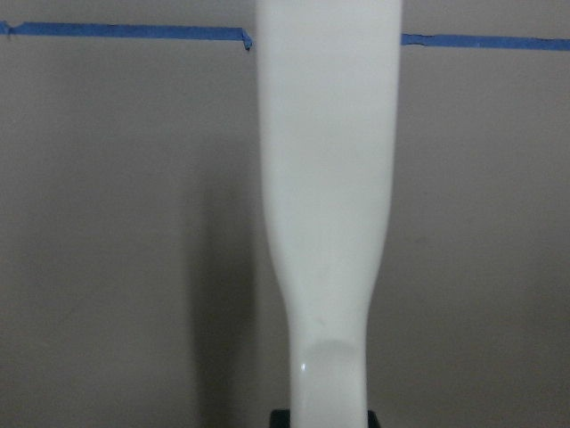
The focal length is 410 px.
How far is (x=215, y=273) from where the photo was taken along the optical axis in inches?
13.91

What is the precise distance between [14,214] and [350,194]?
0.32 m

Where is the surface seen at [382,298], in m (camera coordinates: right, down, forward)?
(0.087, 0.077, 0.372)

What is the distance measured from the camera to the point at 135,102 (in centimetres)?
33.1

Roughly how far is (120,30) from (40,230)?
0.17m

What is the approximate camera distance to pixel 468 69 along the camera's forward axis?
355 mm

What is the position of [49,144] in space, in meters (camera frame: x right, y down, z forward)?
(-0.189, -0.054, 0.328)

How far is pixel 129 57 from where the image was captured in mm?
327

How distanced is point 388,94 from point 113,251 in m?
0.29

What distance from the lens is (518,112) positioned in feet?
1.19

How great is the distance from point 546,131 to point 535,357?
21.2 centimetres

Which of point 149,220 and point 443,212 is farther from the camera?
point 443,212

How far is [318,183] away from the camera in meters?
0.12

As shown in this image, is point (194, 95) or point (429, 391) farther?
point (429, 391)

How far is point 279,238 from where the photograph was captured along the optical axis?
0.425 feet

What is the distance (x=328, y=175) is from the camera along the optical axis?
0.406 feet

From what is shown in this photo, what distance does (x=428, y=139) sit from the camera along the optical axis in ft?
1.18

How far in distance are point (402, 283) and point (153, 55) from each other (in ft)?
0.94

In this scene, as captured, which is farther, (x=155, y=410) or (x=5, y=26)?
(x=155, y=410)

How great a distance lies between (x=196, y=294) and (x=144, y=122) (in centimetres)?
15.0

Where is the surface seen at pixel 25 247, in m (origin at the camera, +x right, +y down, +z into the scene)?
(-0.213, 0.028, 0.336)
